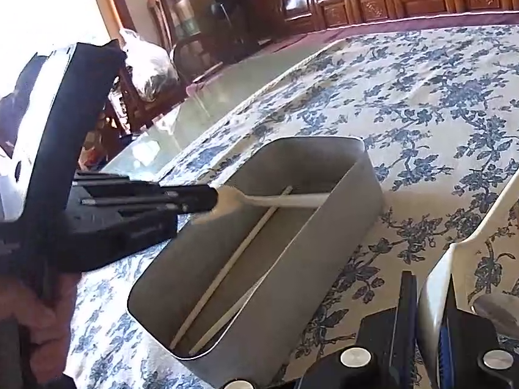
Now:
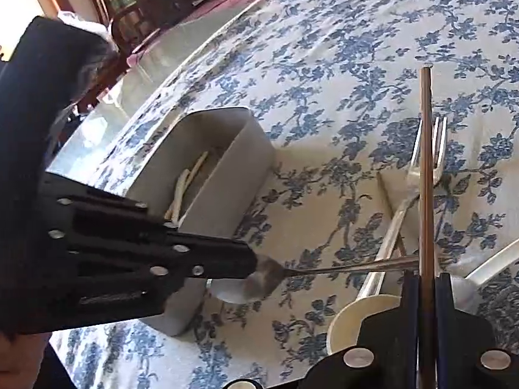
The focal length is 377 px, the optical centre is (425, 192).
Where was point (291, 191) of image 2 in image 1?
[408, 242]
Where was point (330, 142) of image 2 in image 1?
[452, 191]
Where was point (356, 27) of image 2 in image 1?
[458, 74]
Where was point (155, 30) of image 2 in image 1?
[217, 63]
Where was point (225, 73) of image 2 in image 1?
[308, 107]
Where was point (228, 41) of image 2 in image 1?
[307, 76]
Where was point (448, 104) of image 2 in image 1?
out of view
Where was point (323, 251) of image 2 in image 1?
hidden
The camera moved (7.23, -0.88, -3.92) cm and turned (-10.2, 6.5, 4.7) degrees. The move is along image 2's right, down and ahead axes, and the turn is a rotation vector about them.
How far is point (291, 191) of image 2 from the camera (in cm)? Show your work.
In image 1: (408, 242)
Lens distortion: too large to triangulate
Estimated depth ≈ 30.5 cm
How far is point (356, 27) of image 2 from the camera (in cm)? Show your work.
In image 1: (458, 74)
Lens distortion: too large to triangulate
Estimated depth ≈ 49.0 cm
